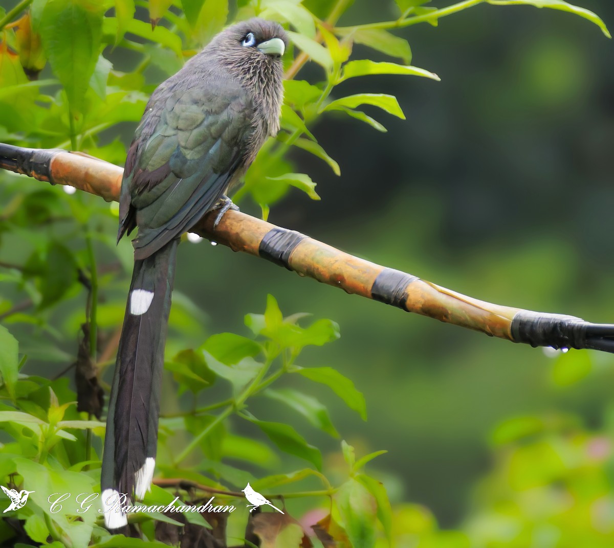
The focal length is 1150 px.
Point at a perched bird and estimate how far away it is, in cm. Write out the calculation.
Location: (167, 206)
Opposite edges: (108, 526), (237, 26)
Apparent size = √((237 − 108)² + (526 − 26)²) = 516 px
True size ≈ 37.9 cm
Distance = focal length × true size / apparent size = 1150 × 37.9 / 516 = 84.5 cm
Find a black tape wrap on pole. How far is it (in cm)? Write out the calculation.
Location: (280, 245)
Opposite edges: (262, 257), (300, 232)
Apparent size = √((300 − 262)² + (257 − 232)²) = 45 px
True size ≈ 2.7 cm
Distance = focal length × true size / apparent size = 1150 × 2.7 / 45 = 69.0 cm
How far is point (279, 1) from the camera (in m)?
0.71
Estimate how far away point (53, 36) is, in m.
0.68
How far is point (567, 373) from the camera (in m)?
0.59
